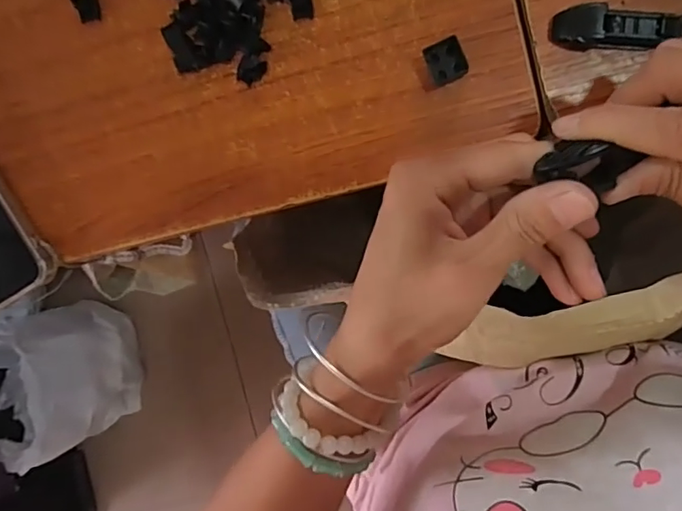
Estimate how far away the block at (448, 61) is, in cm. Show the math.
Edge pixels: (437, 41), (454, 82)
Real size ≈ 2.4 cm
Size in the image = √((454 − 437)² + (82 − 41)²) = 44 px
Focal length ≈ 520 px
Distance from the camera = focal length × real size ÷ size in the image = 520 × 2.4 ÷ 44 = 28.4 cm
